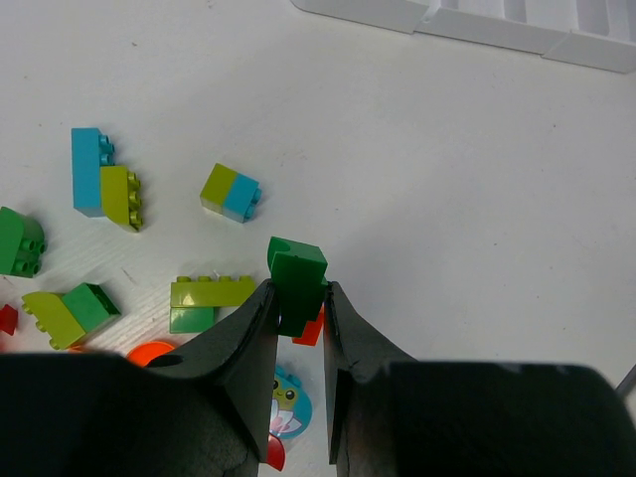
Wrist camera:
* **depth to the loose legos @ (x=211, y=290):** 298 mm.
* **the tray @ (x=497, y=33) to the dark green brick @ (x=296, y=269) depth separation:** 276 mm.
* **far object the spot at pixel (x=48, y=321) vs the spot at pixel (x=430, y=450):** The spot at pixel (x=48, y=321).
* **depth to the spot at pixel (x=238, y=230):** 340 mm.
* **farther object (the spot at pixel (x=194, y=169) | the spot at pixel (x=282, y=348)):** The spot at pixel (x=194, y=169).
